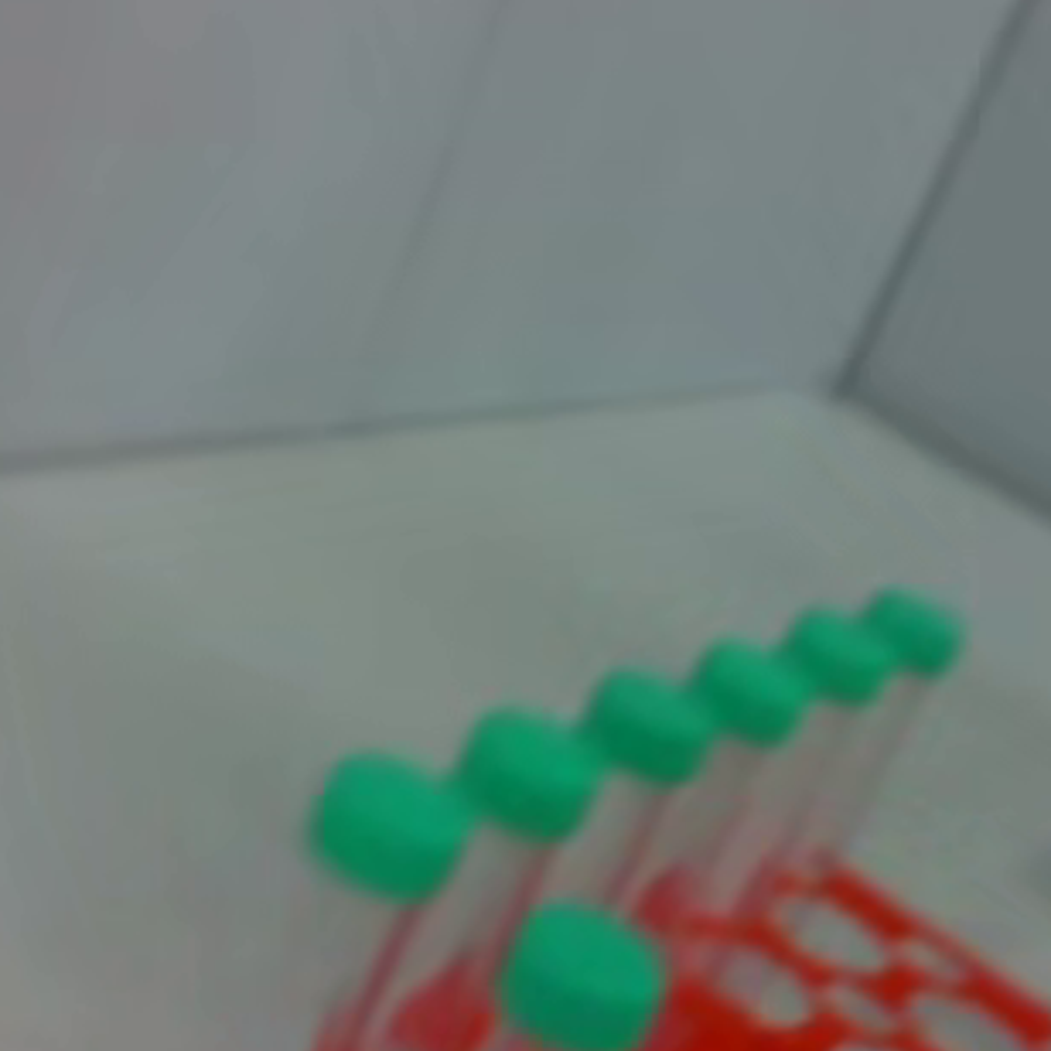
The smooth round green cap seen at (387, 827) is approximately 19 mm in width.
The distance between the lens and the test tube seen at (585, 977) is 250 mm.
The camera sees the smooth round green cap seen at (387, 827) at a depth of 262 mm.
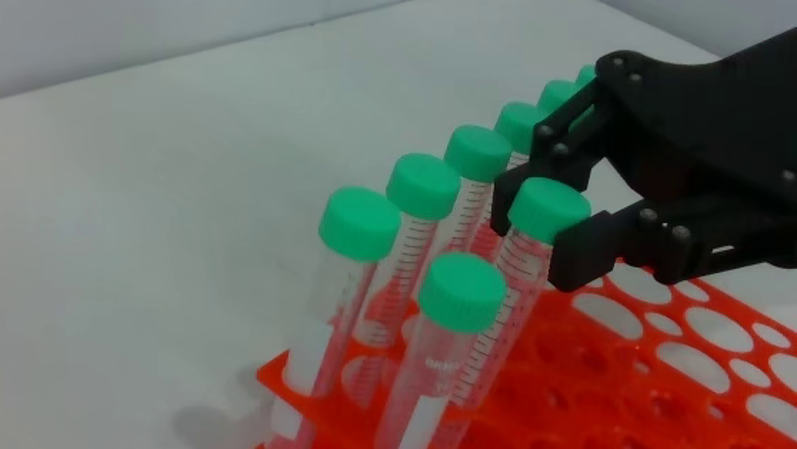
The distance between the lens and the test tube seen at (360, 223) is 222 mm.
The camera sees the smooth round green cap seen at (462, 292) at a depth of 209 mm.
